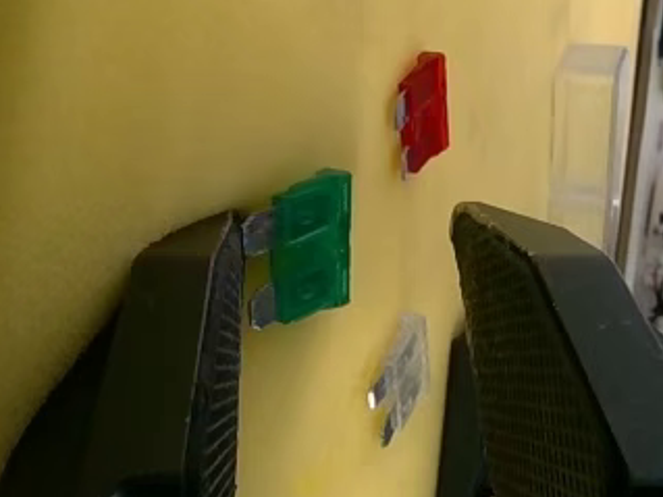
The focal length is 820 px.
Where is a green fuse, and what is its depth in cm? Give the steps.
Location: (310, 246)
Endpoints: (297, 184), (297, 319)
Apparent size = 319 − 184 = 135 px
Actual size ≈ 1.8 cm
Distance from the camera = focal length × actual size ÷ apparent size = 820 × 1.8 ÷ 135 = 10.9 cm
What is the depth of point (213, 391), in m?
0.070
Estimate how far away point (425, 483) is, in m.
0.179
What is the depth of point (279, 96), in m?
0.105
